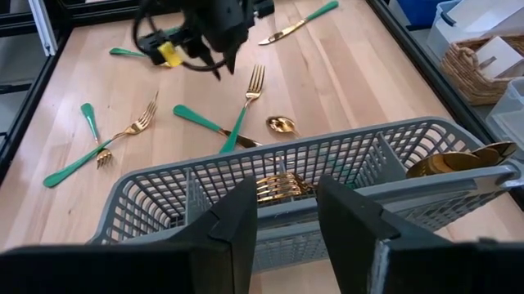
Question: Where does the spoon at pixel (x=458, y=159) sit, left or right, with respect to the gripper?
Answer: The answer is right.

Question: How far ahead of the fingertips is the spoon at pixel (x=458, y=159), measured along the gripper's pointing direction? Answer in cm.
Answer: It's 6.8 centimetres.

